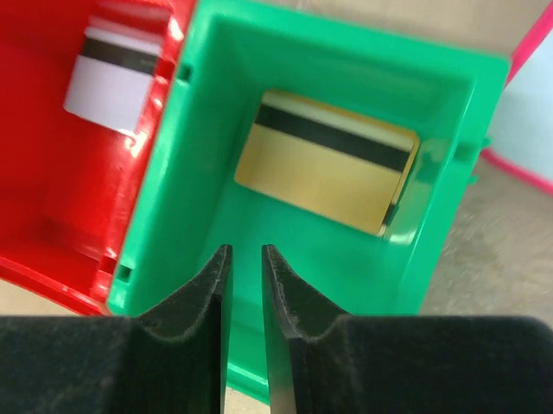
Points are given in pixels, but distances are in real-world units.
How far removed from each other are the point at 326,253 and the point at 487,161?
9.9 centimetres

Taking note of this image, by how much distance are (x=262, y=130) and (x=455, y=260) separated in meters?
0.129

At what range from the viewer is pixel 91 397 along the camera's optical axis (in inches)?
1.14

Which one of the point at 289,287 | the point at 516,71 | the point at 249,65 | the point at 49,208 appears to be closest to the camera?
the point at 289,287

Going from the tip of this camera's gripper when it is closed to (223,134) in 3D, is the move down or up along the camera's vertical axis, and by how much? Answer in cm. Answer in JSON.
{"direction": "up", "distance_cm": 5.6}

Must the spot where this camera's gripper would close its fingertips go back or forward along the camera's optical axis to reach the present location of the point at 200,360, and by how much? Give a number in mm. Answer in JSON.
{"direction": "back", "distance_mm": 93}

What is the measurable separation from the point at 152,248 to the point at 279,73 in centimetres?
10.6

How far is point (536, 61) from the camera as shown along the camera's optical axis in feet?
0.507

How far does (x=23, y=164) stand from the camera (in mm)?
221

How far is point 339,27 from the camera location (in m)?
0.143

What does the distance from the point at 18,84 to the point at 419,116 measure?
215 millimetres

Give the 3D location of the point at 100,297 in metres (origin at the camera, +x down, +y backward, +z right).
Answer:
(0.040, -0.162, -0.079)

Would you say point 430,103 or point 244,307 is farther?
point 244,307

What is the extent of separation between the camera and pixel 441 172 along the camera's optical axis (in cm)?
13.8

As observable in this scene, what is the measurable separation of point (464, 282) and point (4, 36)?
27.8 centimetres

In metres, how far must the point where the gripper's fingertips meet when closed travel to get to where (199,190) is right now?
0.058

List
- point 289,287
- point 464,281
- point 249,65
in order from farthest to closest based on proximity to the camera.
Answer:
point 464,281, point 249,65, point 289,287

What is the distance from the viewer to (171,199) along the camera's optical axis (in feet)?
0.541

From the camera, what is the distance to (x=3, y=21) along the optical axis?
0.183 metres

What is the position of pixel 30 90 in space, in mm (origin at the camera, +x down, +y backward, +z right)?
(-68, -208, -143)

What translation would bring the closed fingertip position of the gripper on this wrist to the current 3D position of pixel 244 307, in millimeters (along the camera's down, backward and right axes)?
(44, -79, -8)

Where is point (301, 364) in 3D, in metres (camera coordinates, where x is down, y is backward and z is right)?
(0.020, -0.048, 0.003)

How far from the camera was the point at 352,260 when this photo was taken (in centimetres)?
21.7

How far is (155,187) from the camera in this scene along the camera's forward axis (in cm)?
15.4

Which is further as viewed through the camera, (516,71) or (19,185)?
(19,185)

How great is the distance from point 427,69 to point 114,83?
0.174 m

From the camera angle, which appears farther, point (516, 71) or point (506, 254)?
point (506, 254)
